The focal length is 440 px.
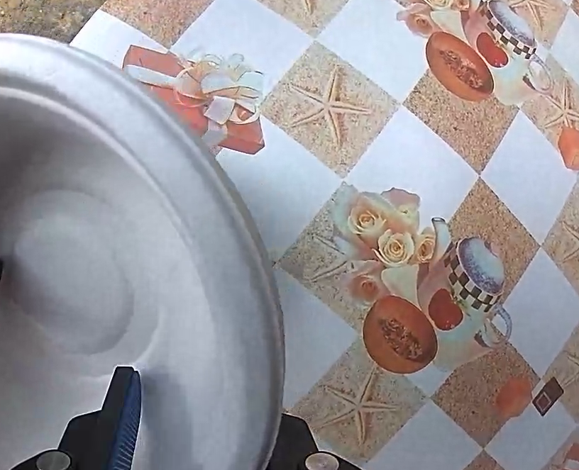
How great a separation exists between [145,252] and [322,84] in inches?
7.38

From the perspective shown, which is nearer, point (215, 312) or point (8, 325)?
point (215, 312)

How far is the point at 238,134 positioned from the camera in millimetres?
252

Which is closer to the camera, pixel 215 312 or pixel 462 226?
pixel 215 312

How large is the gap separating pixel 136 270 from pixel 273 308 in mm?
58

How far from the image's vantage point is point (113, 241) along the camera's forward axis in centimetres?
10.9

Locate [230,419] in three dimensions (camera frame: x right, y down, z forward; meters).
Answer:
(-0.009, 0.031, 0.070)

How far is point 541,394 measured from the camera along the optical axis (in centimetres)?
26.3

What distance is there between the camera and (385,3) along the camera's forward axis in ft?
0.854

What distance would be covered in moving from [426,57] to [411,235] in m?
0.116

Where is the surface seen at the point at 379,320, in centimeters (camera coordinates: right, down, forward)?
(5.5, 5.0, 25.7)

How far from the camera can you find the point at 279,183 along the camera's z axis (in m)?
0.254

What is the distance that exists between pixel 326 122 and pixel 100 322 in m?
0.185

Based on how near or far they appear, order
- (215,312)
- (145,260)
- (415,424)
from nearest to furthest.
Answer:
(215,312) → (145,260) → (415,424)

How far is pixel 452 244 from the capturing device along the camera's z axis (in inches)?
10.22

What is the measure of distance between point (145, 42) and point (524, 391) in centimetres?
34.2

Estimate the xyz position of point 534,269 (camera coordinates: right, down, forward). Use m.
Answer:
(0.169, 0.020, 0.264)

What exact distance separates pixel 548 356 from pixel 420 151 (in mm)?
169

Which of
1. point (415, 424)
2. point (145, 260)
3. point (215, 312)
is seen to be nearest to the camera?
point (215, 312)

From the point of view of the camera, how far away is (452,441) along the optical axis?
0.259 meters

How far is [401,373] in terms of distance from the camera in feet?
0.843

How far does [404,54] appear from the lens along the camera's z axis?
0.260 meters

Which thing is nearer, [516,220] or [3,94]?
[3,94]
